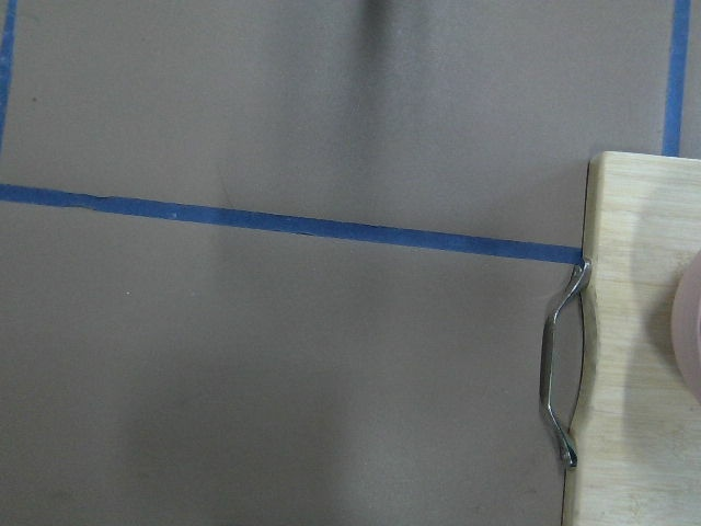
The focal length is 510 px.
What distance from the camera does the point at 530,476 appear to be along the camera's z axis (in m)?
0.292

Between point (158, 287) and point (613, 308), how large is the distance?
25.9 cm

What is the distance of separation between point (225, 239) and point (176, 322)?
0.056 meters

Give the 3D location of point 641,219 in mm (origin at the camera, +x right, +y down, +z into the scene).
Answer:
(162, -23, 283)

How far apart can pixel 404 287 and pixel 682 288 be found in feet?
0.463

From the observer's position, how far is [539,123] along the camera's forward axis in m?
0.301

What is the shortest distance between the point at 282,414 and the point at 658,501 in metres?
0.214

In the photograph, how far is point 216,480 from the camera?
0.291m

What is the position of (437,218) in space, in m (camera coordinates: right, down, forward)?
(0.050, -0.025, 0.298)

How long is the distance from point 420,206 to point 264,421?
15.4 cm

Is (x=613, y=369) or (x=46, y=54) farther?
(x=46, y=54)

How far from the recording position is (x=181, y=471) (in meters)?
0.291

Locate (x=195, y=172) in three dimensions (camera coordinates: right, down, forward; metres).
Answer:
(-0.092, -0.052, 0.299)

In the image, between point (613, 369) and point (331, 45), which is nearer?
point (613, 369)

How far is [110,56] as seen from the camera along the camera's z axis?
0.302 metres

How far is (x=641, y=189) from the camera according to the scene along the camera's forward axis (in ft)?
0.932

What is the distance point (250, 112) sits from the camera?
300 mm

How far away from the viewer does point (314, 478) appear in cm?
29.2

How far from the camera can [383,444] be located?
29.3 cm

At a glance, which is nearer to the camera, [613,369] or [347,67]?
[613,369]

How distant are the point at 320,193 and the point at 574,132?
0.155 metres
